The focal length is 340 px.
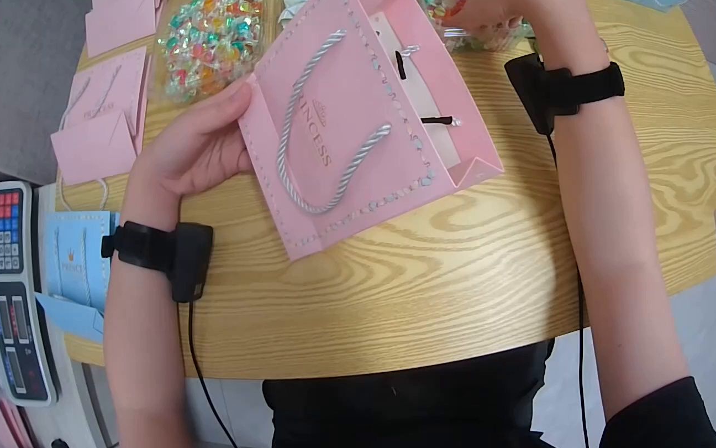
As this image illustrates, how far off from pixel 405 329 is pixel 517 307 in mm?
105

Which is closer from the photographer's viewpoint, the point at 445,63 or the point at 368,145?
the point at 368,145

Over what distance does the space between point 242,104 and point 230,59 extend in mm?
84

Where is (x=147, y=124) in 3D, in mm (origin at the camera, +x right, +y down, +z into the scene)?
(-241, -108, 320)

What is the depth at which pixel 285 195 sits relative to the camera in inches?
9.35

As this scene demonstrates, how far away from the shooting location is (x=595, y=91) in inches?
7.14

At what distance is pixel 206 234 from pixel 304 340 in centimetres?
12.6

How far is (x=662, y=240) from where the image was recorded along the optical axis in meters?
0.27

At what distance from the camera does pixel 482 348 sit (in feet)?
0.92

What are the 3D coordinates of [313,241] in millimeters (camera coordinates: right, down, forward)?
(-30, 12, 230)

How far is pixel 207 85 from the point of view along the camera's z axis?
296mm

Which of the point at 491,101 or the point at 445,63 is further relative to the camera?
the point at 491,101

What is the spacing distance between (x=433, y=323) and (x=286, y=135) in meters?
0.20

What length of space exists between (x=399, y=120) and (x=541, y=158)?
0.702 ft

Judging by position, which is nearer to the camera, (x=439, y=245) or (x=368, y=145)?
(x=368, y=145)

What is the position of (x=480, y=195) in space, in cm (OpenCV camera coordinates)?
(11.0, -2.5, 29.4)

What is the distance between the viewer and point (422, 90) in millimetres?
213

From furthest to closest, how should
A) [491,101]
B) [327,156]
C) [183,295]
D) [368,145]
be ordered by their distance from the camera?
[491,101], [183,295], [327,156], [368,145]

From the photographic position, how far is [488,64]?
0.994 feet

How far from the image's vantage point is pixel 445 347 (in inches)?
11.09

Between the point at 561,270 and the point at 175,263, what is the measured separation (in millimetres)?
353

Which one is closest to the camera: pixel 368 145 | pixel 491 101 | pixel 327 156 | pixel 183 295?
pixel 368 145

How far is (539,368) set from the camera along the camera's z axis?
1.315ft
